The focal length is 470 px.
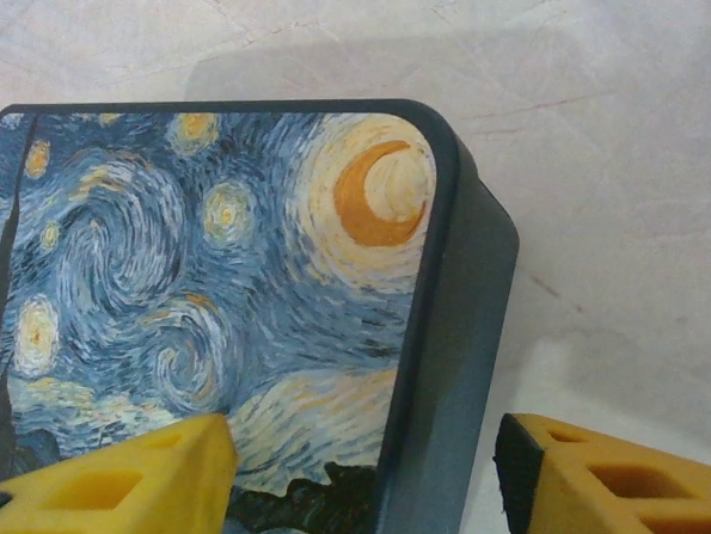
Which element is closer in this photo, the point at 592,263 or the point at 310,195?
the point at 310,195

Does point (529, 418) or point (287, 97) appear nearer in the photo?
point (529, 418)

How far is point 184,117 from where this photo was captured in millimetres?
123

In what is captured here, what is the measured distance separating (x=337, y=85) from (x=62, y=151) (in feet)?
0.332

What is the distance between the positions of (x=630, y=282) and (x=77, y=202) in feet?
0.527

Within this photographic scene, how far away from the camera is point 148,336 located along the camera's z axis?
0.391ft

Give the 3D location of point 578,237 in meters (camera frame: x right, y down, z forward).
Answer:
(0.066, -0.009, 0.137)

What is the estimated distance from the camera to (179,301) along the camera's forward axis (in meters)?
0.116

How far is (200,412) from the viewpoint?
108 millimetres

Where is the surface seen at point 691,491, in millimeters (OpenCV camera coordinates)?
(45, 30, 62)

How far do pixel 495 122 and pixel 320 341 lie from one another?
0.330 feet

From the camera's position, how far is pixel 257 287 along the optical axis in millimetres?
106

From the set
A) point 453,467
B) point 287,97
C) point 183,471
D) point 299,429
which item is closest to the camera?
point 183,471

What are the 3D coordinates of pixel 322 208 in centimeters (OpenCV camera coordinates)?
(-0.7, -1.3, 10.2)

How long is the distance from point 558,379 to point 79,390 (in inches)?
5.28

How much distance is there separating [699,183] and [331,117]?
0.101m

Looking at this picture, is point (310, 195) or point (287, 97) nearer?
point (310, 195)

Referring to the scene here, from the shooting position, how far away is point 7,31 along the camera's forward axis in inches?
13.48

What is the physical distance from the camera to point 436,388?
9.9 centimetres

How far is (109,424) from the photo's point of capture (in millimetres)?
121

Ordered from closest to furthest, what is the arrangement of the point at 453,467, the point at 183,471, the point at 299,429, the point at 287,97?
1. the point at 183,471
2. the point at 299,429
3. the point at 453,467
4. the point at 287,97

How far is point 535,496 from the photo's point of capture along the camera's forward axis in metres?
0.076

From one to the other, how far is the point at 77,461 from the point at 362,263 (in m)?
0.059
